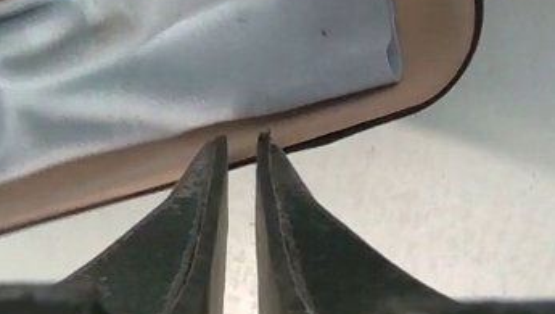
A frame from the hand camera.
In camera coordinates, the spot at (357, 227) has a depth of 17.3 centimetres.
How much farther the spot at (90, 189) is than the spot at (493, 60) from the camera: 3.1 centimetres.
From the look of it, the spot at (399, 174) is 16.6 centimetres from the camera.
Straight-line distance, the spot at (90, 189) to the spot at (414, 113): 8.5 centimetres.
The spot at (414, 113) sits 16.2 centimetres from the camera.
The segment joining the spot at (399, 174) and the spot at (148, 119) has a length of 6.2 centimetres.
Seen from the camera, the spot at (148, 119) lies at a depth of 17.2 centimetres.
